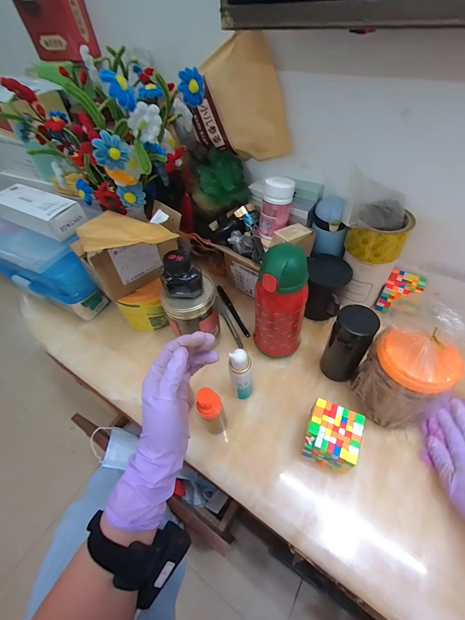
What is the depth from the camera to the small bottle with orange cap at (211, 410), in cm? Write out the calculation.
Opposite edges: (202, 387), (218, 434)
True size across the line of sight ≈ 6.8 cm
Apparent size = sqrt((218 - 202)^2 + (434 - 387)^2) = 50 px
Focal length ≈ 280 px
Depth = focal length * true size / apparent size = 280 * 6.8 / 50 = 38.1 cm
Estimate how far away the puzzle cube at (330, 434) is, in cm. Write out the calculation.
Opposite edges: (340, 406), (325, 466)
True size across the line of sight ≈ 8.4 cm
Apparent size = sqrt((340 - 325)^2 + (466 - 406)^2) = 62 px
Depth = focal length * true size / apparent size = 280 * 8.4 / 62 = 37.9 cm
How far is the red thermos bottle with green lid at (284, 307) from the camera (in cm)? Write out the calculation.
Opposite edges: (283, 243), (279, 358)
True size across the line of sight ≈ 18.0 cm
Apparent size = sqrt((283 - 279)^2 + (358 - 243)^2) = 115 px
Depth = focal length * true size / apparent size = 280 * 18.0 / 115 = 43.8 cm
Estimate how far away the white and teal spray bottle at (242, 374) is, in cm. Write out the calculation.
Opposite edges: (238, 348), (242, 399)
True size across the line of sight ≈ 7.7 cm
Apparent size = sqrt((242 - 238)^2 + (399 - 348)^2) = 51 px
Depth = focal length * true size / apparent size = 280 * 7.7 / 51 = 42.3 cm
